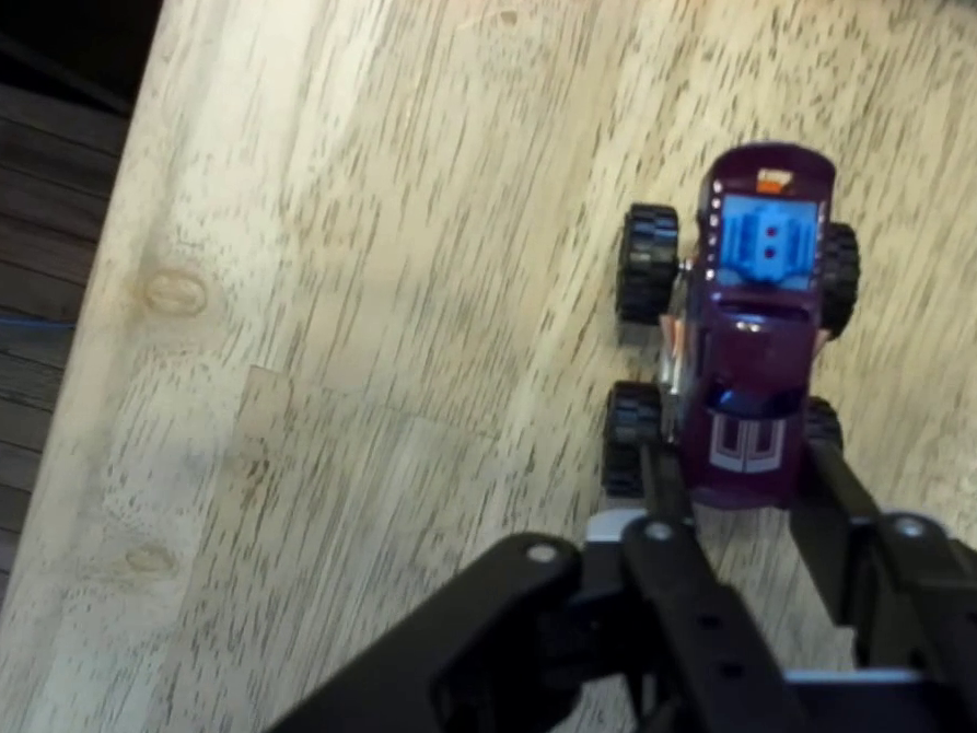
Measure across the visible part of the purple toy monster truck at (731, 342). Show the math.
Actual span ≈ 7.0 cm
Opposite edges: (714, 506), (752, 144)
Span in the image = sqrt((752 - 714)^2 + (506 - 144)^2) = 364 px
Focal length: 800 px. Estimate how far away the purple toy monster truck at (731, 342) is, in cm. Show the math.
Distance = focal length * actual span / span in the image = 800 * 7.0 / 364 = 15.4 cm
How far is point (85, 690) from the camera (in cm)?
20.3
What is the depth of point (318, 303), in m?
0.197
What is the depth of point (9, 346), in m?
1.036
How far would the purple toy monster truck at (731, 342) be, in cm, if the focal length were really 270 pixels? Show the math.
Distance = focal length * actual span / span in the image = 270 * 7.0 / 364 = 5.2 cm
